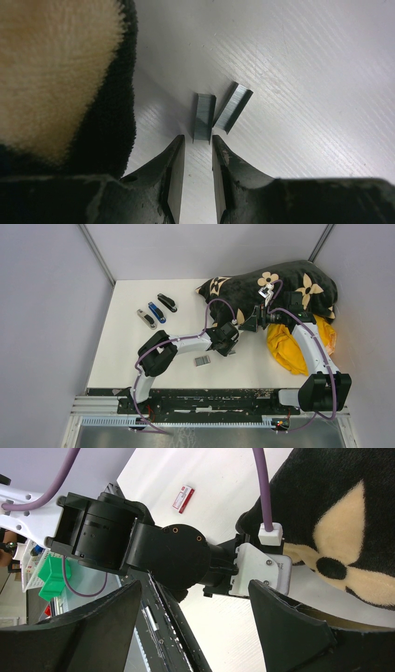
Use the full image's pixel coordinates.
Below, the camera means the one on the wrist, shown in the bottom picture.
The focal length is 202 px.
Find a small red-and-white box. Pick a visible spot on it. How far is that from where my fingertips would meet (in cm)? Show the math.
Where the fingertips would meet: at (194, 583), depth: about 15.0 cm
Small red-and-white box: at (184, 498), depth: about 50.7 cm
Forward = object depth - fingertip depth = 50.7 - 15.0 = 35.7 cm
Right of the fingertips: about -2.9 cm
Down from the fingertips: about -17.2 cm
Straight-line distance = sqrt(forward^2 + right^2 + down^2) = sqrt(35.7^2 + (-2.9)^2 + (-17.2)^2) = 39.7 cm
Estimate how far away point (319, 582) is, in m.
0.304
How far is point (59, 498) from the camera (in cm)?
21.2
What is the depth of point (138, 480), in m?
0.685
